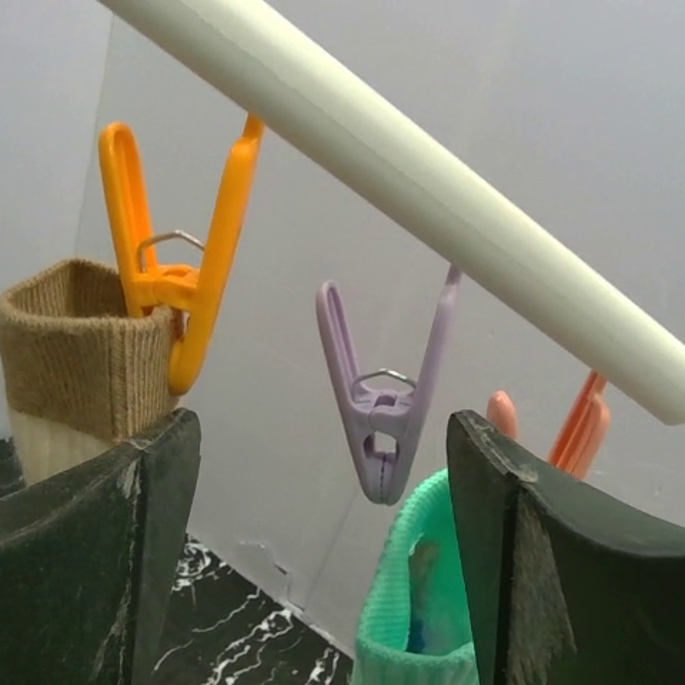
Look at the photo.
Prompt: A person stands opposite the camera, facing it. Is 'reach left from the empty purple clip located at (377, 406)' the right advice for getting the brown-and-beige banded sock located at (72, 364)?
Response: No.

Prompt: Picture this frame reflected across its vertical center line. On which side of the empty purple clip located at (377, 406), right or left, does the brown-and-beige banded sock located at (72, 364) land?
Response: Right.

